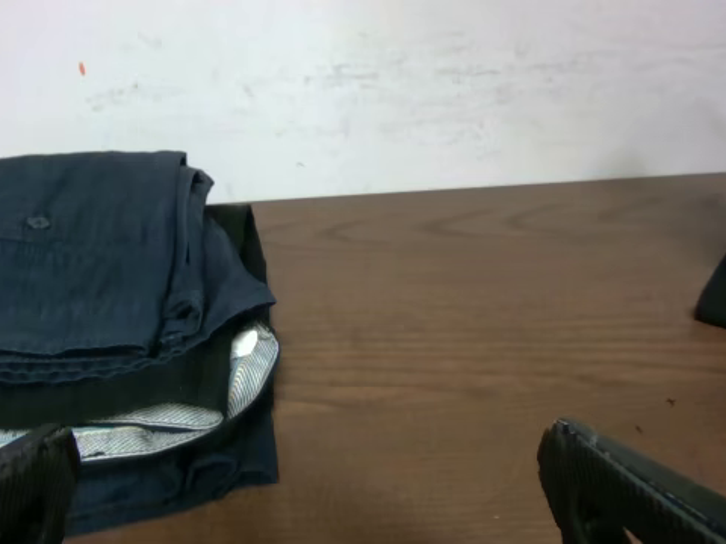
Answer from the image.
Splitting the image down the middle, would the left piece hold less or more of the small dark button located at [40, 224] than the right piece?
more
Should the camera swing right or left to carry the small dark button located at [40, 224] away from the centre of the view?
right
